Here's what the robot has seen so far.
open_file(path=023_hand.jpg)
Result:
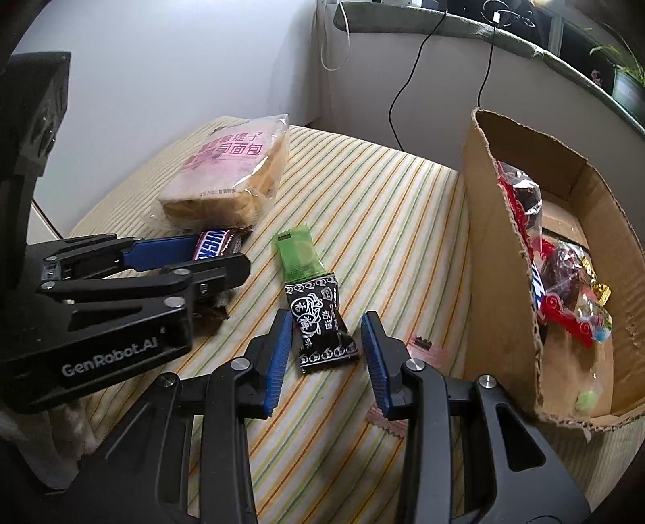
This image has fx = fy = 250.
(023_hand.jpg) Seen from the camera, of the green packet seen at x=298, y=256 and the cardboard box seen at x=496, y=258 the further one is the green packet.
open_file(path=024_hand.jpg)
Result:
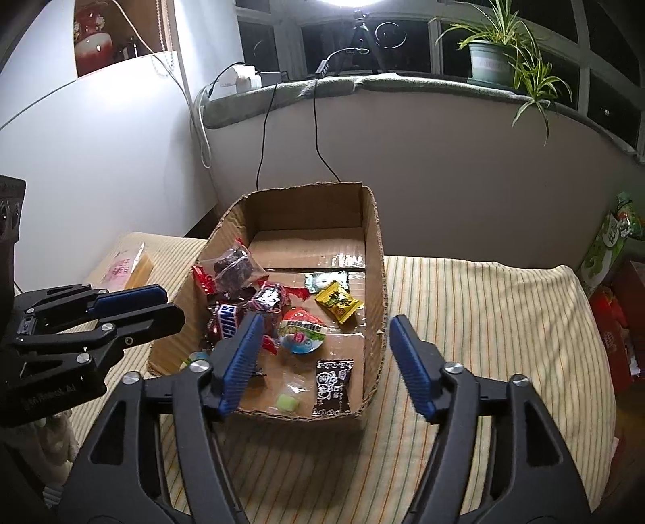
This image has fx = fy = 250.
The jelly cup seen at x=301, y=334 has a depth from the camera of 19.2 centimeters.
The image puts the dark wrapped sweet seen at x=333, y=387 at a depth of 16.3 centimeters.
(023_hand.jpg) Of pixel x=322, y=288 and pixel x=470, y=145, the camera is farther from pixel x=470, y=145.
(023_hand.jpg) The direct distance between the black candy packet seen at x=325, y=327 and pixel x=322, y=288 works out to 2.1 centimeters.
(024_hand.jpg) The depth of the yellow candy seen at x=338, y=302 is 22.7 centimeters.
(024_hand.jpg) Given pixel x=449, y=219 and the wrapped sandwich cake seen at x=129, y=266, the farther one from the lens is pixel x=449, y=219.
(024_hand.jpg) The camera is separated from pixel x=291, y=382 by 18.0 centimeters.
